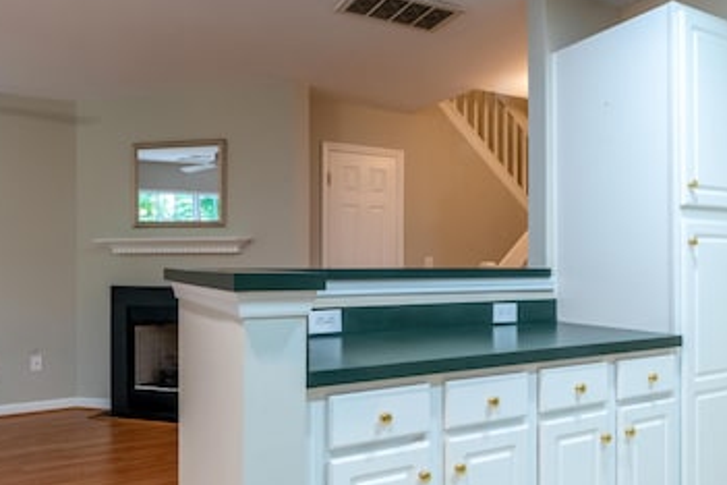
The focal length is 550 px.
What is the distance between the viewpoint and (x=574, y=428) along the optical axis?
1.68 m

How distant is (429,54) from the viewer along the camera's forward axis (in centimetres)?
355

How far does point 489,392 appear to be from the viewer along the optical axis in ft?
5.07

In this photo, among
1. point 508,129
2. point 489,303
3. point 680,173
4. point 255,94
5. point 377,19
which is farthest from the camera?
point 508,129

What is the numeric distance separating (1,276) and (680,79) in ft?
16.2

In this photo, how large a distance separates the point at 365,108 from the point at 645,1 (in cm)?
267

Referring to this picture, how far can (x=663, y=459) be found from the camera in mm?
1848

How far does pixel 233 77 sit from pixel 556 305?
2979mm

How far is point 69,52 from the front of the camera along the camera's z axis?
3.74m

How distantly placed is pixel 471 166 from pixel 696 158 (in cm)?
345

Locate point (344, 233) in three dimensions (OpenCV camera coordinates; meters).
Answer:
(-0.13, -0.08, 4.85)

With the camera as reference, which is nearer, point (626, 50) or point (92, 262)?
point (626, 50)

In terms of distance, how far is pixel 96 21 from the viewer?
324 centimetres

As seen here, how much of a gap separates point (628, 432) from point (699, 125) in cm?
115

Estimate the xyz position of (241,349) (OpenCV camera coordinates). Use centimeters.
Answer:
(-26, 23, 124)

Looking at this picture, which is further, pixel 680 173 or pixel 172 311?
pixel 172 311

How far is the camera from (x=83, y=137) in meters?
4.84

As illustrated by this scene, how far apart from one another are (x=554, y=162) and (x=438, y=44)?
4.24ft

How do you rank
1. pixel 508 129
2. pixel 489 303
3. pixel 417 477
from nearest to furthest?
pixel 417 477
pixel 489 303
pixel 508 129

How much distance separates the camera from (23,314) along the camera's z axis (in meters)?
4.74

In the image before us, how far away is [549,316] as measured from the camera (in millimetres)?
2418

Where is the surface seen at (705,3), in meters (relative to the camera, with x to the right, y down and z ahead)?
(1.53, -1.06, 2.31)

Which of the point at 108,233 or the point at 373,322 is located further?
the point at 108,233
